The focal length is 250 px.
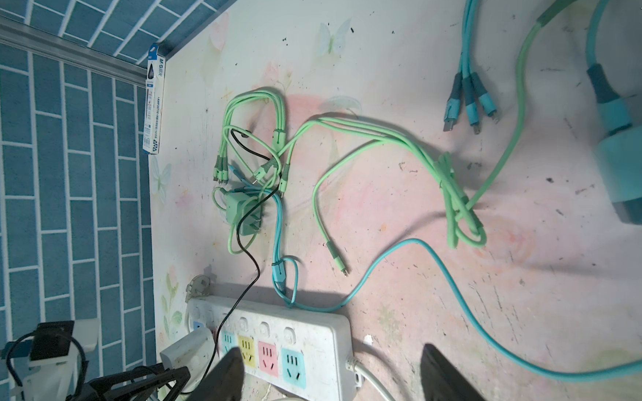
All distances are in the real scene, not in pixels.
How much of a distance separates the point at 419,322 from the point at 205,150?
0.403 m

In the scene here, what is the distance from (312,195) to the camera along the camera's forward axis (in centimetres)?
27.3

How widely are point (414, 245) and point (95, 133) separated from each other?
70.5 cm

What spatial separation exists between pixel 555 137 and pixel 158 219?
2.161ft

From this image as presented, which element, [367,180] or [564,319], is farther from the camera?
[367,180]

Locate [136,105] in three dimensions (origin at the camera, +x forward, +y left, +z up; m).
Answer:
(0.638, 0.451, 0.215)

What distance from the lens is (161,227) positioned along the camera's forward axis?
557 mm

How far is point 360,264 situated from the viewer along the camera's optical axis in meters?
0.243

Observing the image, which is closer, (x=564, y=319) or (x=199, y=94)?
(x=564, y=319)

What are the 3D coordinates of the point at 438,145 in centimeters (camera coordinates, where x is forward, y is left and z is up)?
(20.1, -9.6, 4.1)

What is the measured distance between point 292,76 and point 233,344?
0.331m

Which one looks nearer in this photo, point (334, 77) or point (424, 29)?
point (424, 29)

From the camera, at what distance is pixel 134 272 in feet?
2.017

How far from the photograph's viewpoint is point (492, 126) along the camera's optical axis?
17.8cm

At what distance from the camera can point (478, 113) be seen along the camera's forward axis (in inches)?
7.20

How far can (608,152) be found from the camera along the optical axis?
0.127 meters

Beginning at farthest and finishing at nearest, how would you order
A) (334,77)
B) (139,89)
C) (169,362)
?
(139,89)
(169,362)
(334,77)

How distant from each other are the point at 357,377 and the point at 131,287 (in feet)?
2.039

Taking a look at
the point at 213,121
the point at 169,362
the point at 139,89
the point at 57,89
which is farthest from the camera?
the point at 139,89

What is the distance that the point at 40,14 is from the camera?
1.536ft

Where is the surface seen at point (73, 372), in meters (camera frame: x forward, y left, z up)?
(0.237, 0.239, -0.156)

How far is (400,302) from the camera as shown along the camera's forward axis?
0.216 metres

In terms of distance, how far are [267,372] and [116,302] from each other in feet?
1.685
